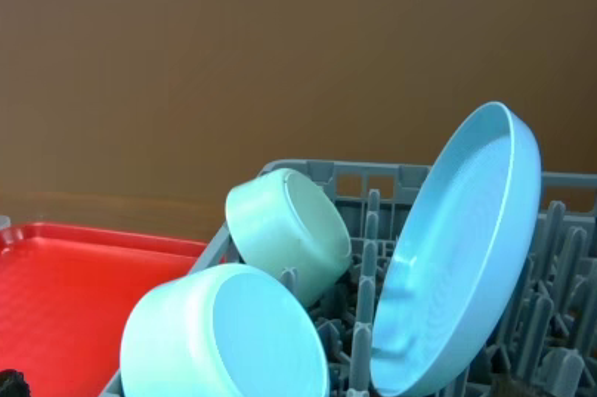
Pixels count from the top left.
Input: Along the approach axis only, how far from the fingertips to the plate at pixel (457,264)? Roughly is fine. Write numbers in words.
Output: eight inches
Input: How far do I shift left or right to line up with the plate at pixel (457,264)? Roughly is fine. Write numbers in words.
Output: five inches to the right
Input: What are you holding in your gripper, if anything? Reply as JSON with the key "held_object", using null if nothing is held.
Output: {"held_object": null}
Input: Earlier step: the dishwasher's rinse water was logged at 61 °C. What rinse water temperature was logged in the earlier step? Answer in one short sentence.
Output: The rinse water was logged at 61 °C.
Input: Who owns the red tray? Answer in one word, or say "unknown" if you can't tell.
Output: Unknown
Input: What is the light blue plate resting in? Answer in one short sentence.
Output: The light blue plate is resting in a grey rack.
